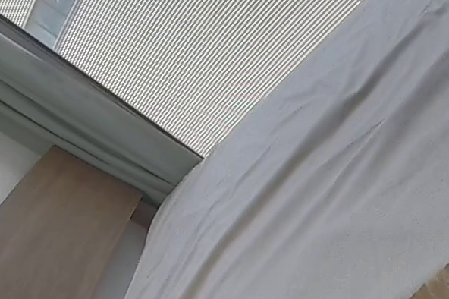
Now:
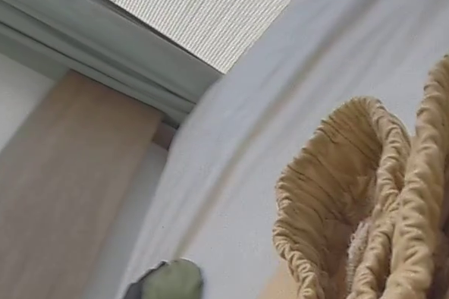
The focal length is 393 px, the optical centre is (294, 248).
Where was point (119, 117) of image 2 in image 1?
[100, 195]
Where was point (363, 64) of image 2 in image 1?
[331, 187]
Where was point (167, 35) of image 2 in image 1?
[149, 118]
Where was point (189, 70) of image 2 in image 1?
[170, 153]
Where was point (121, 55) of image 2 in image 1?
[105, 136]
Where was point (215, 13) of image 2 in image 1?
[195, 99]
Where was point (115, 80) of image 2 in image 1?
[98, 158]
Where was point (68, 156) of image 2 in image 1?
[49, 232]
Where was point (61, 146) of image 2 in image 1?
[42, 221]
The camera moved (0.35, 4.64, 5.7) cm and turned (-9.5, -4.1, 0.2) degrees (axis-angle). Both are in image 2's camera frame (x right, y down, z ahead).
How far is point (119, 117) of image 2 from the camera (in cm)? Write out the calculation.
Same point in image 1: (100, 195)
Lens distortion: too large to triangulate
Depth ≈ 127.2 cm
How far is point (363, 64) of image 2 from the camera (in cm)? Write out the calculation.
Same point in image 1: (331, 187)
Lens distortion: too large to triangulate
Depth ≈ 40.7 cm
